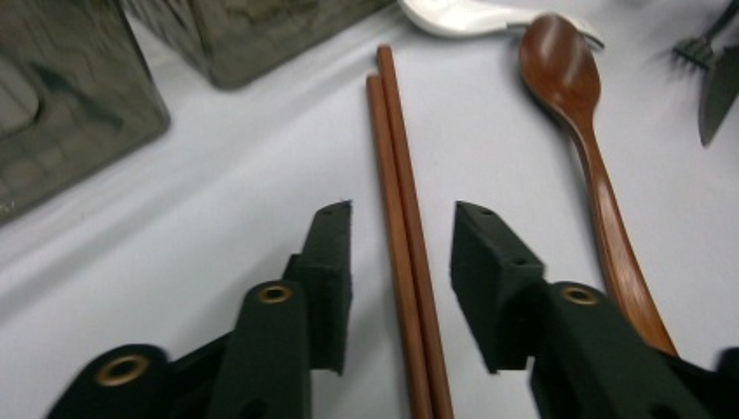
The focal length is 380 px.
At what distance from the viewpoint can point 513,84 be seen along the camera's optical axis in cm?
20.1

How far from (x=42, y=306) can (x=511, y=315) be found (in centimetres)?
14.2

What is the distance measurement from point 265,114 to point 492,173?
0.106m

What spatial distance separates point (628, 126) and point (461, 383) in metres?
0.162

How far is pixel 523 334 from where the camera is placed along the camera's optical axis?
0.242ft

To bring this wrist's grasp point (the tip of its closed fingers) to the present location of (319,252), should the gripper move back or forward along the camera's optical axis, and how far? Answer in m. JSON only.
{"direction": "back", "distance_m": 0.036}

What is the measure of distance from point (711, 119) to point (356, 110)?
19.4 cm

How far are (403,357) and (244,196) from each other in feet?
0.278

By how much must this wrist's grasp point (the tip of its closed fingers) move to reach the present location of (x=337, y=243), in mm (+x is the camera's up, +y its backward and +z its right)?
(0, 32, -17)

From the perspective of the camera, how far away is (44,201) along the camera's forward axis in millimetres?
138

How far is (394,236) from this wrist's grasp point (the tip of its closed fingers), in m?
0.030

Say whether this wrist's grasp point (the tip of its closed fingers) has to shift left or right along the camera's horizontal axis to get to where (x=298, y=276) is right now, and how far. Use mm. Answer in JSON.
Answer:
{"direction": "left", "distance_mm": 23}

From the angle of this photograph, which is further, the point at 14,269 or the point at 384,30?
the point at 384,30

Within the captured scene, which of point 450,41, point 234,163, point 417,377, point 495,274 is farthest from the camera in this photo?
point 450,41

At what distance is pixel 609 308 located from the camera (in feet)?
0.215

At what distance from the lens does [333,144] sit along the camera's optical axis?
16.8 cm

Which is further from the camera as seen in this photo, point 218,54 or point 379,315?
point 218,54

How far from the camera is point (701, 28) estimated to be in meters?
0.252

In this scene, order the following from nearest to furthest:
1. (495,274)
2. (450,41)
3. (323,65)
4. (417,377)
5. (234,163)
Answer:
(495,274)
(417,377)
(234,163)
(323,65)
(450,41)

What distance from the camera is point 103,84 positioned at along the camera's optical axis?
12.5 cm

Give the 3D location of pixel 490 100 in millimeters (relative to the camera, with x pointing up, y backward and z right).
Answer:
(56, -193, 62)

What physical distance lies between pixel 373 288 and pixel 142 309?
0.078 metres

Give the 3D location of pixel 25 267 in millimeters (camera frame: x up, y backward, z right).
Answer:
(-20, -127, -116)

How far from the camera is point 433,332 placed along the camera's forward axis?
128 millimetres

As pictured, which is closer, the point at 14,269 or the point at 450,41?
the point at 14,269

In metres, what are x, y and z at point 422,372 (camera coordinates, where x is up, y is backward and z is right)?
(-0.052, -0.121, 0.017)

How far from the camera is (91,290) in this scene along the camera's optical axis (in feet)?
0.413
